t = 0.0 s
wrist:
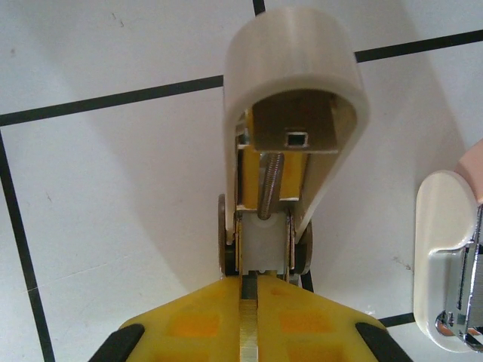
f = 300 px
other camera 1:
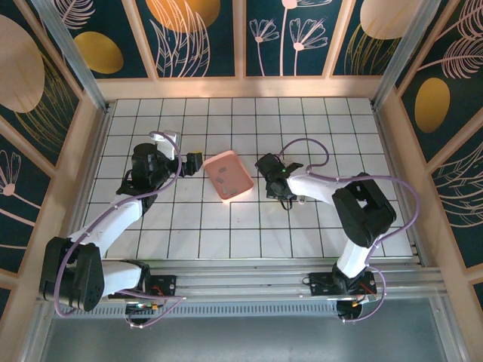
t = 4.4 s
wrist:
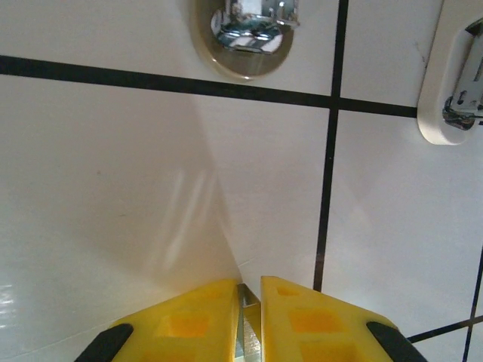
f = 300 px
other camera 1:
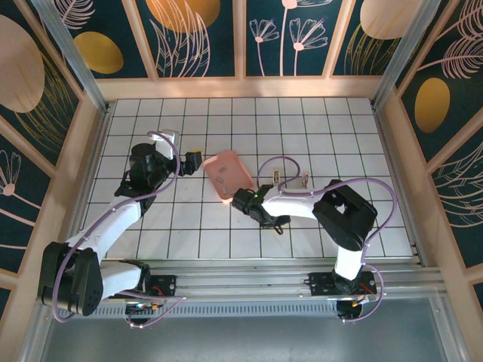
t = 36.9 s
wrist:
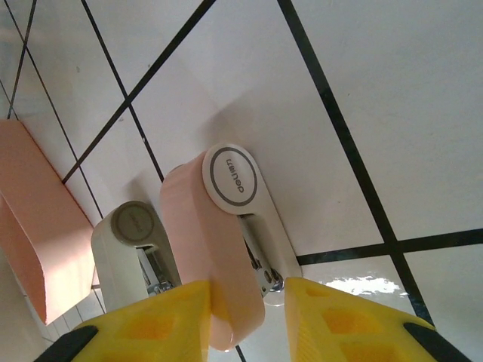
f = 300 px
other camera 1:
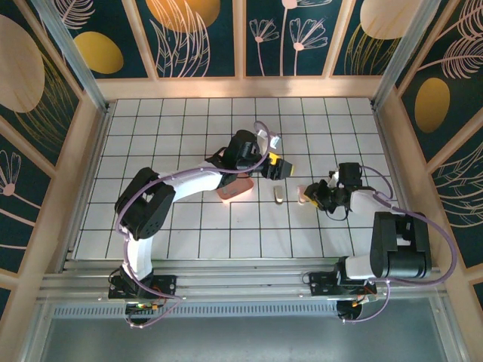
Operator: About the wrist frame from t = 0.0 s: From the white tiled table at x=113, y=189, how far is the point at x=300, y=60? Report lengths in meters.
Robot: 0.085m
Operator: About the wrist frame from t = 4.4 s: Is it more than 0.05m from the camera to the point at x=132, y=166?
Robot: Yes
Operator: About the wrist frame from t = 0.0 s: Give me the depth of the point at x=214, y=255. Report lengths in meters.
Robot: 0.110m
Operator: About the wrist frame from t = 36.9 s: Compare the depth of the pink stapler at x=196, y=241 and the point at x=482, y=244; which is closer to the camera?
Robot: The point at x=482, y=244
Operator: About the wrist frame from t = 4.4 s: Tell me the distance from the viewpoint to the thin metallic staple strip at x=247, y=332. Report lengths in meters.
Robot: 0.098m
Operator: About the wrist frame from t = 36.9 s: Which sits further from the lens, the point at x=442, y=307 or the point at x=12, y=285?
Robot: The point at x=12, y=285
